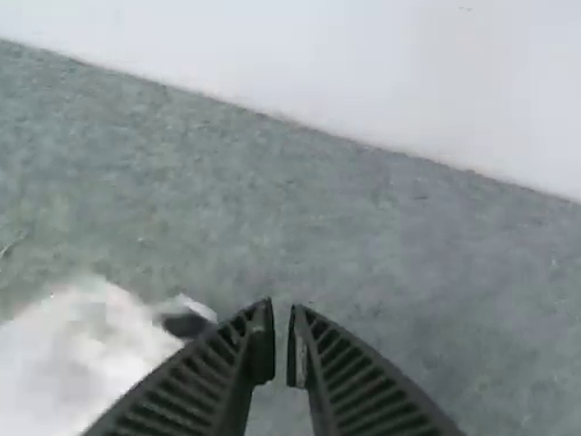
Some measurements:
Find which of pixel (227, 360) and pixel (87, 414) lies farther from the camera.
I'd go with pixel (87, 414).

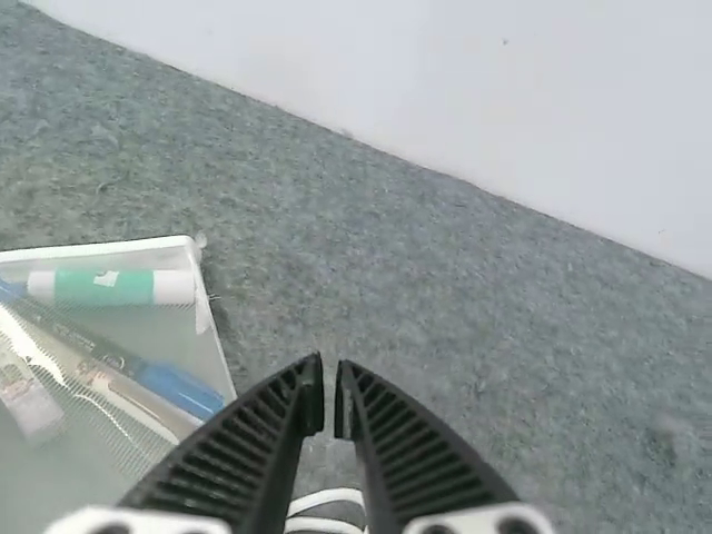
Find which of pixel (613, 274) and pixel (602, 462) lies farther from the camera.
I'd go with pixel (613, 274).

